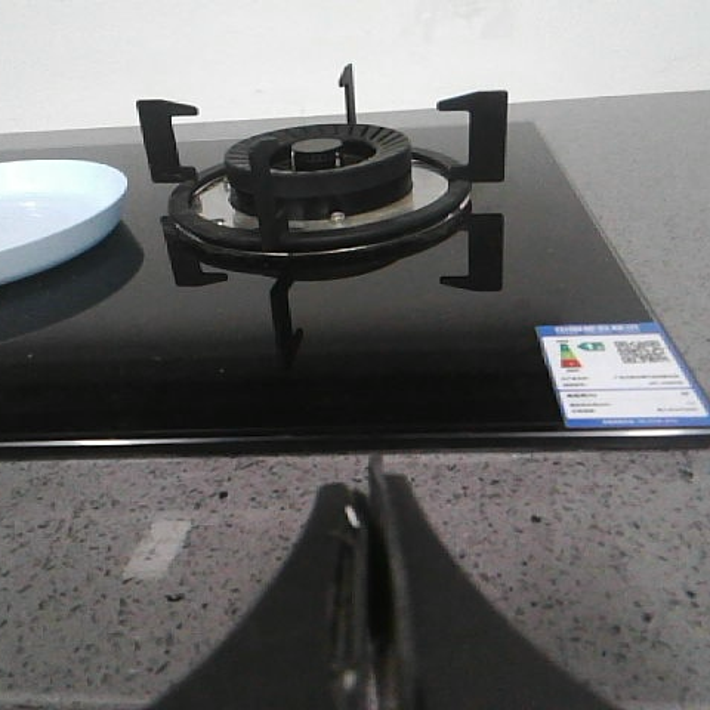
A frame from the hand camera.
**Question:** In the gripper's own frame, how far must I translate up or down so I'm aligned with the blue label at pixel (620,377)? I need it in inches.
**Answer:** down 1.2 inches

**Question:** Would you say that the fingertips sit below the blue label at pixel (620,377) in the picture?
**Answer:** yes

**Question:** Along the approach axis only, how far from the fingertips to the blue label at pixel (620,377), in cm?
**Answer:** roughly 13.4 centimetres

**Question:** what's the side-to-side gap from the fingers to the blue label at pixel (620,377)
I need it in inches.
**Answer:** right 3.5 inches

